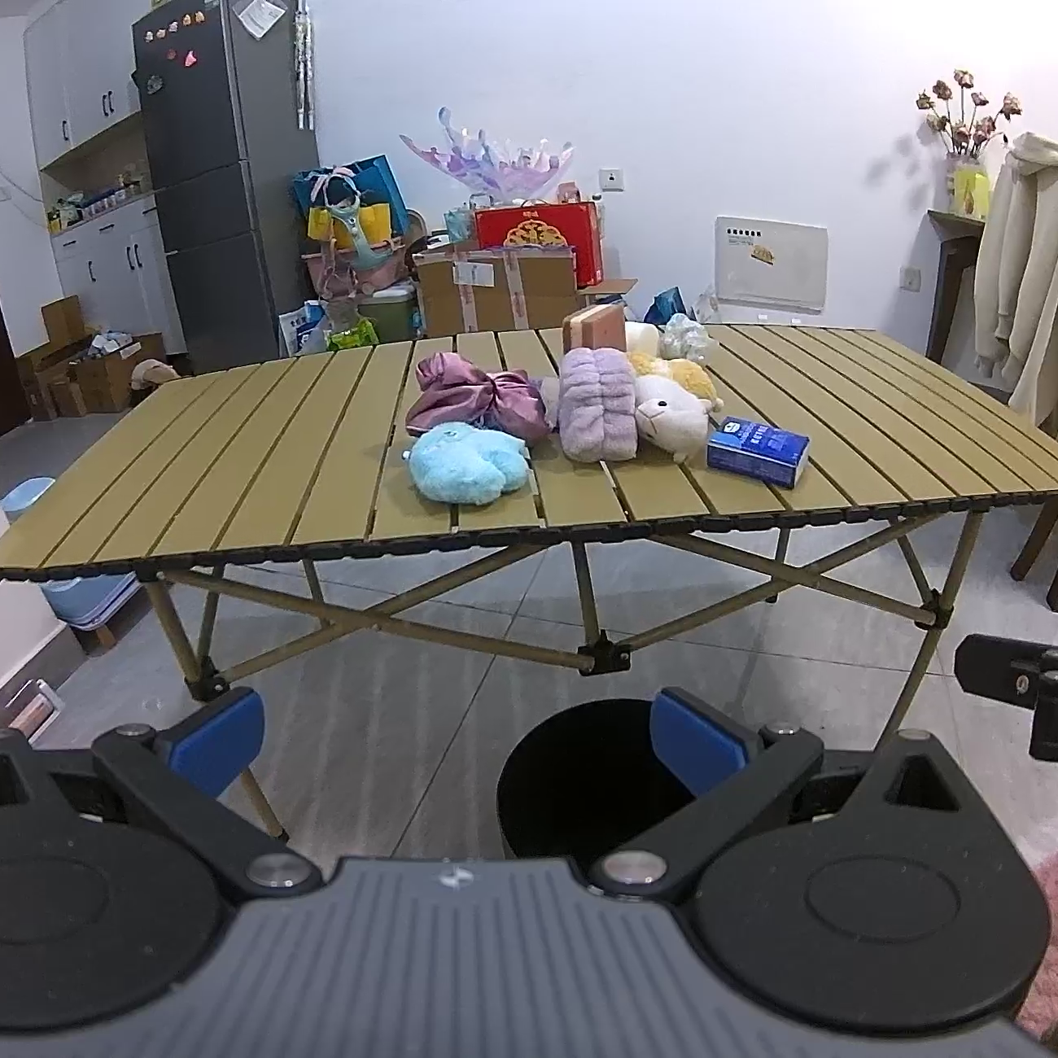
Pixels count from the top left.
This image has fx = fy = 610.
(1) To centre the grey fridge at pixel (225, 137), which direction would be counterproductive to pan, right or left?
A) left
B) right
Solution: B
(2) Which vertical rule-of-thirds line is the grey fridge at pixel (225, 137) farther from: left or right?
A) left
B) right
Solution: B
